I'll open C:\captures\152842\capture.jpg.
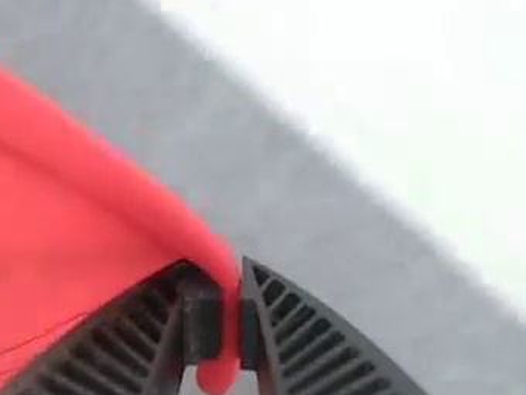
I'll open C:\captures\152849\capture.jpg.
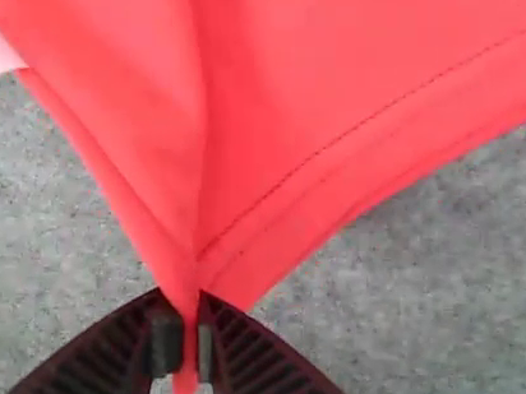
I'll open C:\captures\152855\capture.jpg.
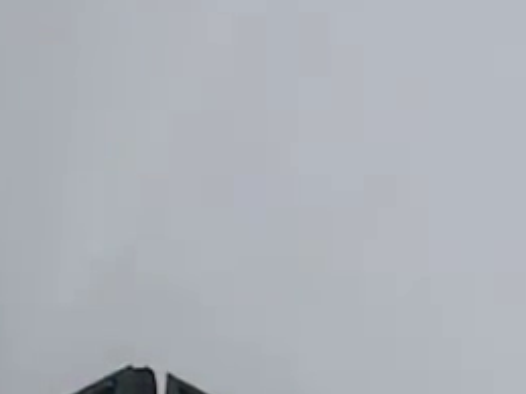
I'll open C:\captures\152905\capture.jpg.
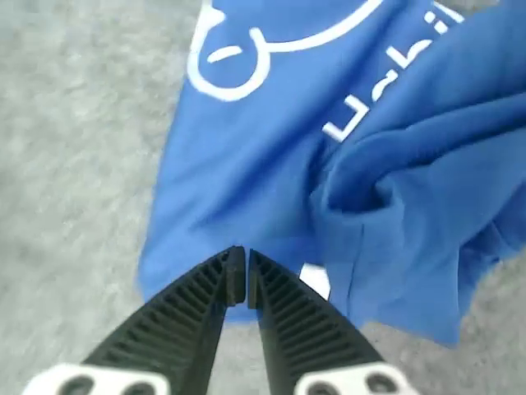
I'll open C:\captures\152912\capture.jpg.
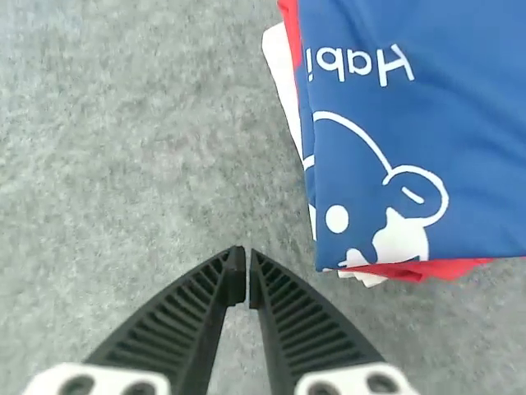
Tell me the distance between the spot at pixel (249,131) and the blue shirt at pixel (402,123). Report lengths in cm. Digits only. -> 10.8
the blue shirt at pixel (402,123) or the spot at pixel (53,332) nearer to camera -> blue shirt at pixel (402,123)
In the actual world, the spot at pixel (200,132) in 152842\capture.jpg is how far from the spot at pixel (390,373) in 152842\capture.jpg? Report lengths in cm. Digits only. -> 40.3
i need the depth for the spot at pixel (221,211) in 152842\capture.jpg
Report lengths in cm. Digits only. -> 48.0
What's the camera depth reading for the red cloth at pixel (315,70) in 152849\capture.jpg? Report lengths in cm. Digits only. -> 15.1
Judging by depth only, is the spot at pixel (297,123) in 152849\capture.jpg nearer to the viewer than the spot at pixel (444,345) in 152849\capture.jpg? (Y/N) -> Y
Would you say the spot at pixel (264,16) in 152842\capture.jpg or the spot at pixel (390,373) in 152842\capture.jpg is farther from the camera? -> spot at pixel (264,16) in 152842\capture.jpg
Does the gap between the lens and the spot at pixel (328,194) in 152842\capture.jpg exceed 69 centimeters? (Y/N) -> N
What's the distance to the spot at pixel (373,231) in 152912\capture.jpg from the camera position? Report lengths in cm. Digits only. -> 16.7
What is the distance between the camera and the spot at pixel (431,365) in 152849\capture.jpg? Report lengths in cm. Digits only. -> 20.9
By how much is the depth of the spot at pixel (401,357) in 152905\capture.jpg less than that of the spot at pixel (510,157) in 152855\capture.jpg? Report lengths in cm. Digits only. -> 27.9
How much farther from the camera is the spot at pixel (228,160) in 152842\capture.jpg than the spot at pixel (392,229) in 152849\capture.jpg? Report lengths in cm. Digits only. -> 31.4
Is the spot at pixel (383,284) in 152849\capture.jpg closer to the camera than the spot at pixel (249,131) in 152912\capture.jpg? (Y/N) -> Y
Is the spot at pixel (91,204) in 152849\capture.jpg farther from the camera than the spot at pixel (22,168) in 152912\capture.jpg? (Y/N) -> N
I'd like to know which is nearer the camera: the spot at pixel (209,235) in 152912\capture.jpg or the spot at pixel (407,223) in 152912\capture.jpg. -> spot at pixel (407,223) in 152912\capture.jpg
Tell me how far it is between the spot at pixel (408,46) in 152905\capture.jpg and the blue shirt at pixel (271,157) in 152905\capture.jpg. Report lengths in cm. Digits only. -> 7.0
